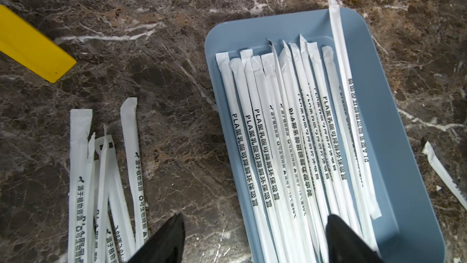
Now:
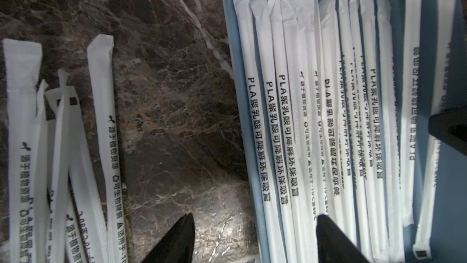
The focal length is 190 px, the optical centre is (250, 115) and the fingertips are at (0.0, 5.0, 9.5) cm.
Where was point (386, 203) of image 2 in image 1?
[354, 199]
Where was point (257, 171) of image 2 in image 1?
[246, 183]
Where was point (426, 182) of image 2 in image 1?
[382, 179]
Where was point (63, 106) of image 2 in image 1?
[105, 149]
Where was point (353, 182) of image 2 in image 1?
[322, 185]
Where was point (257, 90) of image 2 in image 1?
[239, 122]
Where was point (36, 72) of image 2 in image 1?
[88, 128]
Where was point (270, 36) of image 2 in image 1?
[245, 83]
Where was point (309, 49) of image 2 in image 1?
[274, 89]
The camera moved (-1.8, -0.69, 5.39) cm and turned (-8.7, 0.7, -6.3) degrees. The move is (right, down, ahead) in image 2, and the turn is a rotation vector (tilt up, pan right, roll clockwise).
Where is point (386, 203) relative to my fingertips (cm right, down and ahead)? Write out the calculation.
Match in image 1: (354, 199)
Lens distortion: small
With the camera's turn undone = (354, 199) rotated by (8.7, -0.7, 6.3) degrees = (338, 176)
Parallax in x = 338 - 386 = -48 px
Pixels from centre = 338 - 250 = 88 px
Depth = (focal length * move right - pixels from centre * move ahead) / parallax = (190 * (-1.8) - 88 * 5.39) / (-48) = (-342 - 474.32) / (-48) = -816.32 / (-48) = 17.0 cm
Right of the camera ≈ 12.2 cm
Down from the camera ≈ 7.4 cm
From the fingertips = (right, down, depth) - fingertips = (12.2, 7.4, 17.0) - (0.0, 5.0, 9.5) = (12.2, 2.4, 7.5) cm
Between the fingers? no
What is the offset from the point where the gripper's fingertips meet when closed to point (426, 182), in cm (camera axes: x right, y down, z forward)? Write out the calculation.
Match in image 1: (382, 179)
Lens distortion: small
With the camera's turn undone = (382, 179) rotated by (8.7, -0.7, 6.3) degrees = (367, 161)
Parallax in x = 367 - 426 = -59 px
Pixels from centre = 367 - 250 = 117 px
Depth = (focal length * move right - pixels from centre * move ahead) / parallax = (190 * (-1.8) - 117 * 5.39) / (-59) = (-342 - 630.63) / (-59) = -972.63 / (-59) = 16.5 cm
Right of the camera ≈ 15.3 cm
Down from the camera ≈ 5.5 cm
From the fingertips = (right, down, depth) - fingertips = (15.3, 5.5, 16.5) - (0.0, 5.0, 9.5) = (15.3, 0.5, 7.0) cm
Between the fingers? no
